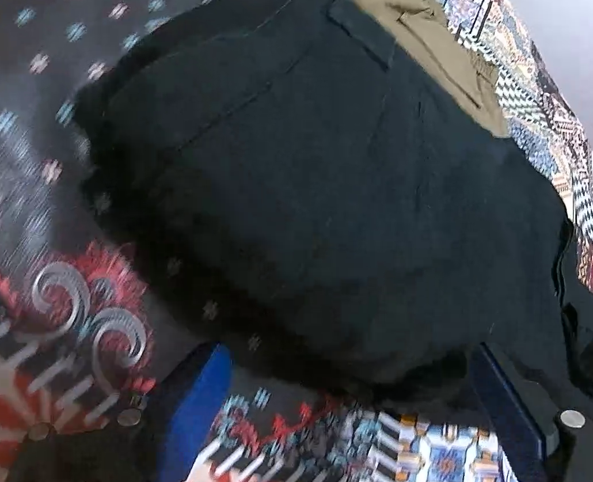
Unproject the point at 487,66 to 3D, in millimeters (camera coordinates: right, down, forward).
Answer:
(229, -223, 356)

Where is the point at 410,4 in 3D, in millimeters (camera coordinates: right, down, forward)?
(100, -234, 277)

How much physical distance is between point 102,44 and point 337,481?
0.603 feet

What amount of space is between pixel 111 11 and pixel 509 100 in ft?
1.81

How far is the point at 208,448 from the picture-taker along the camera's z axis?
0.10m

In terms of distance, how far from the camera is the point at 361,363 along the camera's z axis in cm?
12.1

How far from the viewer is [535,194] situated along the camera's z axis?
0.23 metres

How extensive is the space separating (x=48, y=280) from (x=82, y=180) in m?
0.03

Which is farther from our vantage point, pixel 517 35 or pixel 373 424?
pixel 517 35

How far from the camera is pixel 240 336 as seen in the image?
0.12 m

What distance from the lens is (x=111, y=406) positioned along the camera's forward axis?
0.290ft

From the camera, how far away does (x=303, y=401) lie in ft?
0.42

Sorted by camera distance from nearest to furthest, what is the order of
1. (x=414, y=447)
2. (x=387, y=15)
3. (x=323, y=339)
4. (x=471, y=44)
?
1. (x=323, y=339)
2. (x=414, y=447)
3. (x=387, y=15)
4. (x=471, y=44)

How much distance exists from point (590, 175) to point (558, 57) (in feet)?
3.60

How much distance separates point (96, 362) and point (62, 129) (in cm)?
7.1

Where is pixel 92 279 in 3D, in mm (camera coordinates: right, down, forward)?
(-63, 11, 95)

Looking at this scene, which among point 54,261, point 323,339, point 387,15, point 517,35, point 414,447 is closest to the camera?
point 54,261

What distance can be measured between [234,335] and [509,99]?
549 mm

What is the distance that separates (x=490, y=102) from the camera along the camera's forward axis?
1.067ft

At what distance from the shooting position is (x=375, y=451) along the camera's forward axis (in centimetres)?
13.2

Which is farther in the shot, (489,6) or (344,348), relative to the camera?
(489,6)

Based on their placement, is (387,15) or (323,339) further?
(387,15)

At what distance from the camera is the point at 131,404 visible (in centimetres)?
9.2
